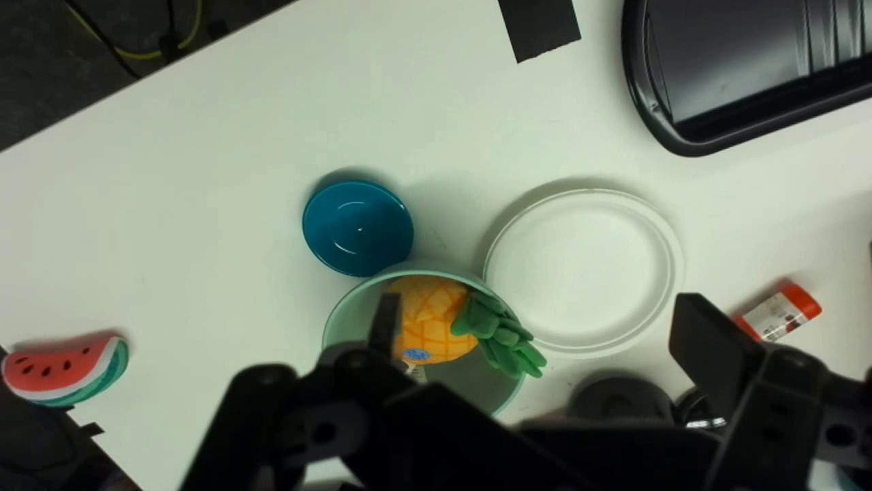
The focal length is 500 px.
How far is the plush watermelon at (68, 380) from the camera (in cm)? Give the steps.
Real size ≈ 6.1 cm
Edge pixels: (62, 348), (73, 405)
Size in the image = √((73 - 62)² + (405 - 348)²) = 58 px
Distance from the camera = focal length · real size / size in the image = 500 · 6.1 / 58 = 52.6 cm
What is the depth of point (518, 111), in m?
0.402
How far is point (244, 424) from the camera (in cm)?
9.4
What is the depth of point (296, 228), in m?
0.460
